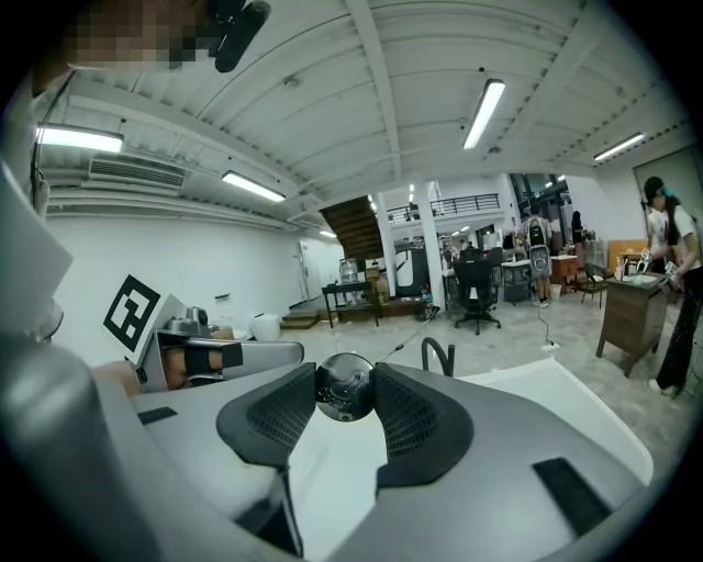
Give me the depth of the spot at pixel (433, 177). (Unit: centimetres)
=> The depth is 277.8 centimetres.
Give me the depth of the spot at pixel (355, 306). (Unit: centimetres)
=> The depth is 325.0 centimetres.
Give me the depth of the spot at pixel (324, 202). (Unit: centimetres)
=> The depth is 336.2 centimetres.
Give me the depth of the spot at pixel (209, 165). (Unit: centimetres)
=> The depth is 155.6 centimetres.
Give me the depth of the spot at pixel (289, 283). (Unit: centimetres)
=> The depth is 434.8 centimetres.
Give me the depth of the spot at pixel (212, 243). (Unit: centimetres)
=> The depth is 249.6 centimetres.
